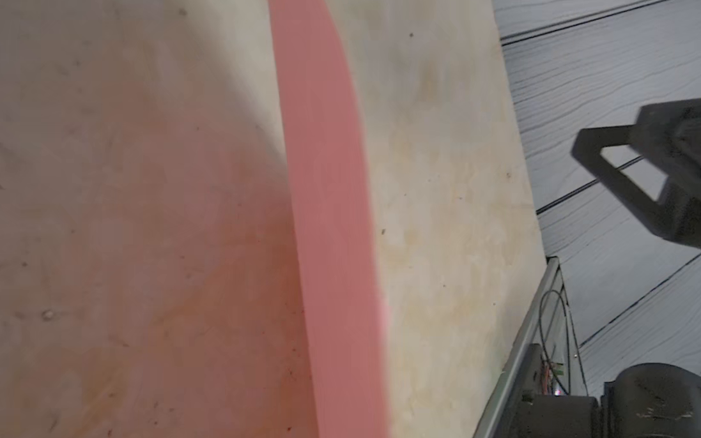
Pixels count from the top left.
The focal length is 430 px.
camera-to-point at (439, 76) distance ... 0.376 m
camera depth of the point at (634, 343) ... 0.614 m
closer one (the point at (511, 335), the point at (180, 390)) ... The point at (180, 390)
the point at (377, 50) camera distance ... 0.292 m
